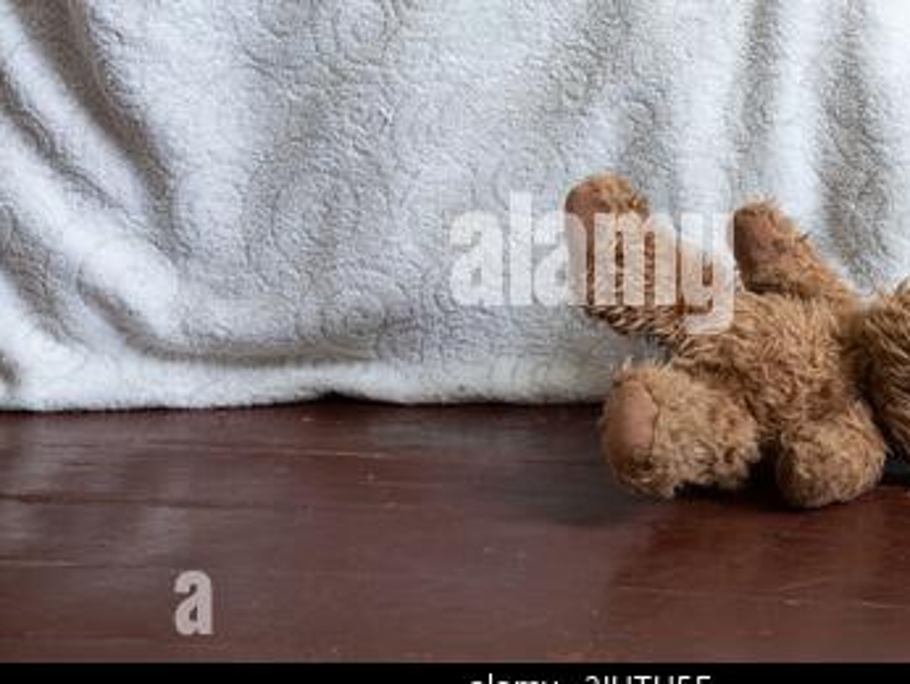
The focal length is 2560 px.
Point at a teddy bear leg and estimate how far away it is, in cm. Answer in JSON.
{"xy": [635, 261], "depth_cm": 145.0}
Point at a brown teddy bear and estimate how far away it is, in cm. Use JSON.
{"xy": [808, 364], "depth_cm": 144.1}
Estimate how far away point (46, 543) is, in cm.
139.4
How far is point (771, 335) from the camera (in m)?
1.443
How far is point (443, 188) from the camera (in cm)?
162.1
